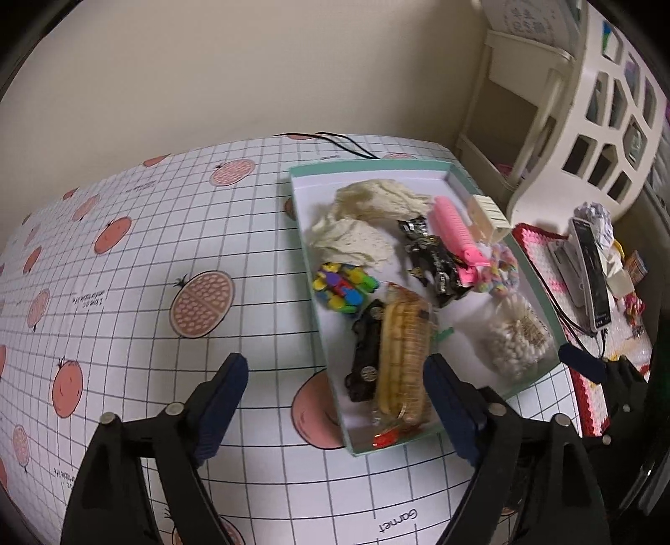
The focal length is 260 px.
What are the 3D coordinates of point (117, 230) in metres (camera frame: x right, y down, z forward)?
(-0.303, -0.082, 0.258)

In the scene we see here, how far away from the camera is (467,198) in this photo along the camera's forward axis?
0.968ft

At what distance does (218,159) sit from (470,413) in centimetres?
43.4

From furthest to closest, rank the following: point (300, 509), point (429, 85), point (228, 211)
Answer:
point (429, 85), point (228, 211), point (300, 509)

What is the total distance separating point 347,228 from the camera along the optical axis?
0.626 ft

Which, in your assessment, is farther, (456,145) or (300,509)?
(456,145)

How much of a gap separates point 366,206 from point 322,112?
0.362 m

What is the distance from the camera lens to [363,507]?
5.12 inches

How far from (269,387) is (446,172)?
0.348 m

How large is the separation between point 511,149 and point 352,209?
0.575 meters

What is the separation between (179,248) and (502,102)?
65.9 cm

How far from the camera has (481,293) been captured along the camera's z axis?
0.227 metres

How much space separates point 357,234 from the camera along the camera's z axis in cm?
18.4

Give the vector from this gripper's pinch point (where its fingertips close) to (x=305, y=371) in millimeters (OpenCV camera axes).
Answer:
(-21, 27, 54)

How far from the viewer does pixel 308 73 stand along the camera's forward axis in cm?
34.4

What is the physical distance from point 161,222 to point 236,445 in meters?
0.270

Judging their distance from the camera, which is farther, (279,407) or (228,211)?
(228,211)

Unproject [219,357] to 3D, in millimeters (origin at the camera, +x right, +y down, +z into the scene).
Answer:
(-91, 54, 185)

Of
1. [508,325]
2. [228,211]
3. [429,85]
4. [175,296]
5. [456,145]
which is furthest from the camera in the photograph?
[456,145]

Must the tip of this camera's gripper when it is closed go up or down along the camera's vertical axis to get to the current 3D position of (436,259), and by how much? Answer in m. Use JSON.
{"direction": "up", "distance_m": 0.060}

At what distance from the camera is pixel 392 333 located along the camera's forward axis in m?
0.152

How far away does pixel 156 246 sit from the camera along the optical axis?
243 mm

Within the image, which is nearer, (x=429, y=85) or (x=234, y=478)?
(x=234, y=478)

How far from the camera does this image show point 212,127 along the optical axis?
0.401 meters

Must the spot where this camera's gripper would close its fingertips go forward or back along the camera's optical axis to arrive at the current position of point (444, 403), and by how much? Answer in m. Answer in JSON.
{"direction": "back", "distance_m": 0.048}

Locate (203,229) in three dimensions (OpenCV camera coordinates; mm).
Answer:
(-147, -67, 258)

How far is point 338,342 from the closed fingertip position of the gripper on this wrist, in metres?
0.066
